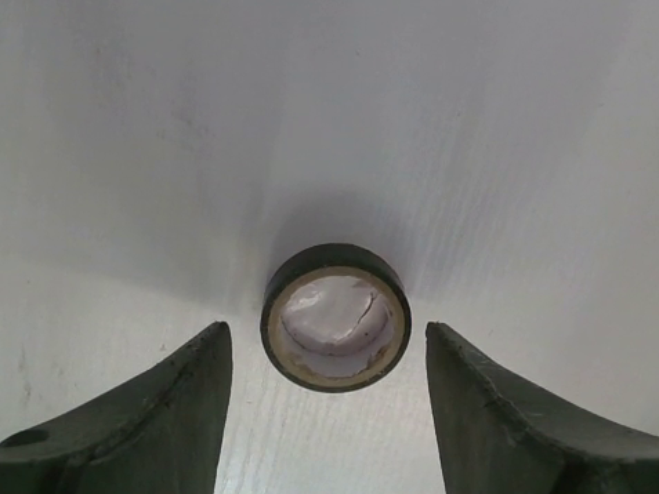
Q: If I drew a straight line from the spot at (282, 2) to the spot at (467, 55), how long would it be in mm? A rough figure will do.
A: 48
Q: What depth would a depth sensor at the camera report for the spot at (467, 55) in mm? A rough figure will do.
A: 137
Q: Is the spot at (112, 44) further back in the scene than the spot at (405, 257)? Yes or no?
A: no
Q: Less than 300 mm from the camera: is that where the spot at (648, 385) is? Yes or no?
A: yes
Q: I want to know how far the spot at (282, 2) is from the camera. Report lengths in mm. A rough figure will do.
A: 131
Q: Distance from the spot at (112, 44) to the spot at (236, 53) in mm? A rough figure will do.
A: 30
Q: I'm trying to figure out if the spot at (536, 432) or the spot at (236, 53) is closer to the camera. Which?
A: spot at (536, 432)
